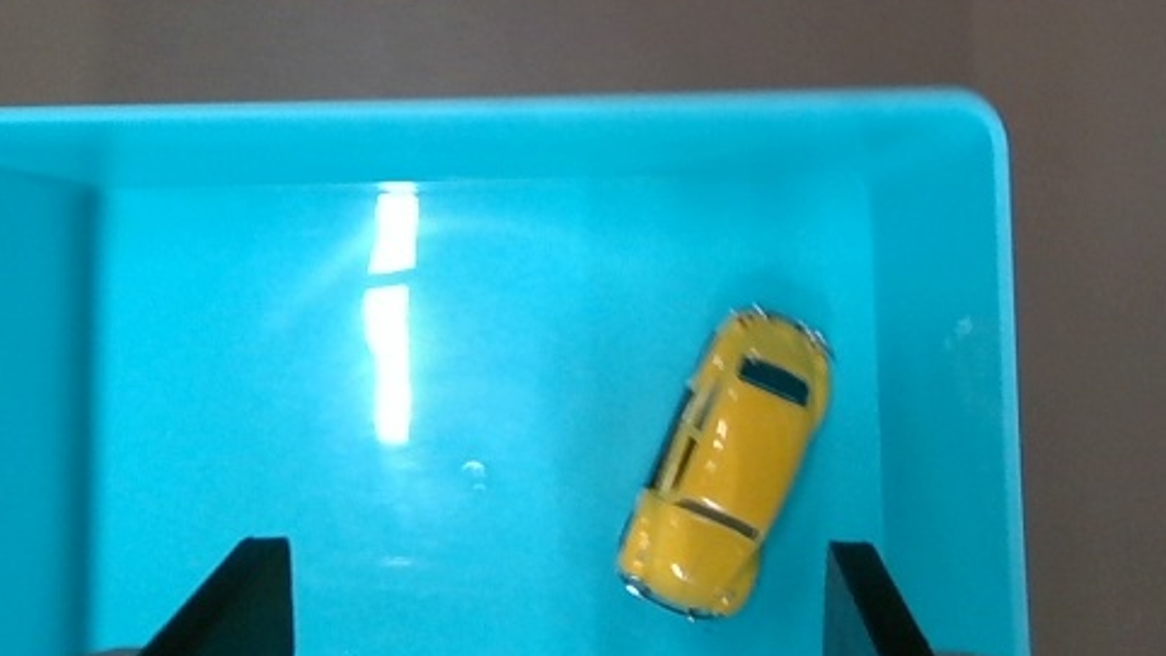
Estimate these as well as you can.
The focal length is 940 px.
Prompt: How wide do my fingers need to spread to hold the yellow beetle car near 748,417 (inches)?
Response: Looks like 1.7 in.

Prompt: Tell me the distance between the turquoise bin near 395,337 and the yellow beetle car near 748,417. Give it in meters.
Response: That's roughly 0.130 m.

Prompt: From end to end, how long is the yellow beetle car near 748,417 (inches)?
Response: Estimated 4.1 in.

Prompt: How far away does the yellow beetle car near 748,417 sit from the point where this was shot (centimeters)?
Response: The depth is 30.3 cm.

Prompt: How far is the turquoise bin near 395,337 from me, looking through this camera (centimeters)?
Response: 34.0 cm, roughly.

